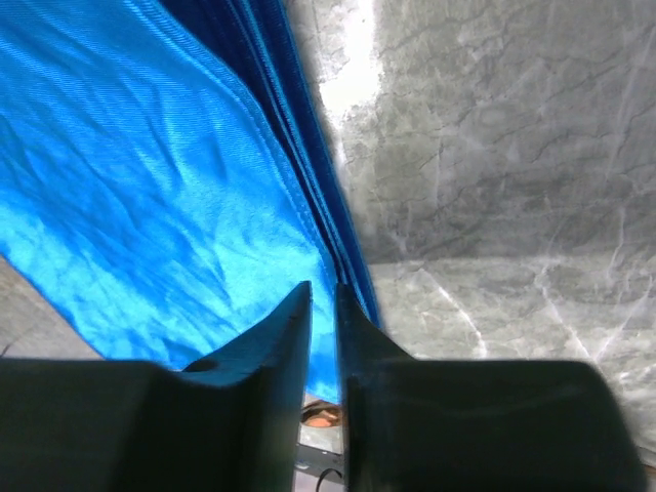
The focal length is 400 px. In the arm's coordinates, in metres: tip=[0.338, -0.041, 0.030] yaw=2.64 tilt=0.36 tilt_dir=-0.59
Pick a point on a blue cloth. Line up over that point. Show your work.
Blue cloth: at (160, 215)
Where the gripper would land: (333, 270)
Offset right in the image ≈ -0.081 m
Offset up in the image ≈ 0.002 m
Image right, in the arm's axes = (cos(yaw), sin(yaw)) = (cos(2.64), sin(2.64)) = (-0.877, 0.481)
Image up, in the arm's axes = (-sin(yaw), cos(yaw)) = (-0.481, -0.877)
Move = offset right × image right + offset up × image up = -0.081 × (-0.877, 0.481) + 0.002 × (-0.481, -0.877) = (0.070, -0.041) m
New position = tip + move = (0.338, -0.041) + (0.070, -0.041) = (0.408, -0.082) m
Distance to move = √(0.070² + (-0.041)²) = 0.081 m
Lined up before the move (within 0.02 m)? 0.081 ≥ 0.02, so no
